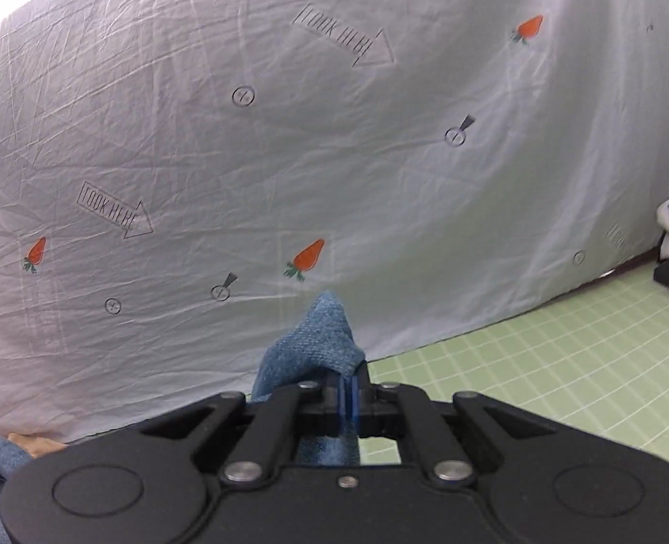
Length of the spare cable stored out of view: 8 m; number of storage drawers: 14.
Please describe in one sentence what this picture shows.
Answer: A black gripper is seen close up with blue fabric between its jaws, above a pale green surface with a white grid and in front of a light grey cloth printed with carrots, arrows and other small designs.
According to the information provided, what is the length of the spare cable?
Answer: 8 m
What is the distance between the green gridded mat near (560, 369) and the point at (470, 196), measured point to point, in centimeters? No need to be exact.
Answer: 28 cm
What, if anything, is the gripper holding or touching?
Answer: A piece of blue fabric
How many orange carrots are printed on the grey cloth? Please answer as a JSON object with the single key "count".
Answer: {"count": 3}
